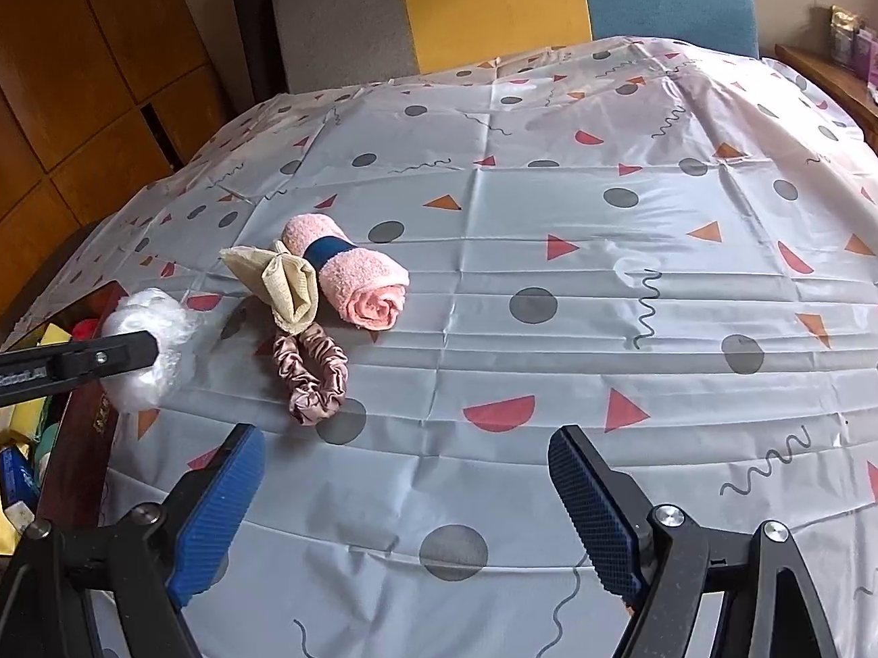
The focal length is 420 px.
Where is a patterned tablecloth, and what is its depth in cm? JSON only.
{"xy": [545, 316], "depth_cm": 24.4}
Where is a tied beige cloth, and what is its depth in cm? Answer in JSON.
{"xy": [288, 282], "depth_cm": 25.8}
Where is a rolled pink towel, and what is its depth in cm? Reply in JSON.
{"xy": [355, 275], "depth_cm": 25.4}
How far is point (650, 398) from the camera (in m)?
0.189
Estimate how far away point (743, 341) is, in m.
0.189
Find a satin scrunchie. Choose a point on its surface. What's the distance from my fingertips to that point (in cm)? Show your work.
Where the fingertips would meet: pixel (409, 429), depth: about 12.9 cm
Satin scrunchie: pixel (318, 377), depth: about 24.3 cm
Forward = object depth - fingertip depth = 24.3 - 12.9 = 11.4 cm
Right of the fingertips: about -5.3 cm
Down from the fingertips: about 0.1 cm
Distance = sqrt(forward^2 + right^2 + down^2) = sqrt(11.4^2 + (-5.3)^2 + 0.1^2) = 12.6 cm
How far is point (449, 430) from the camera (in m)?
0.209
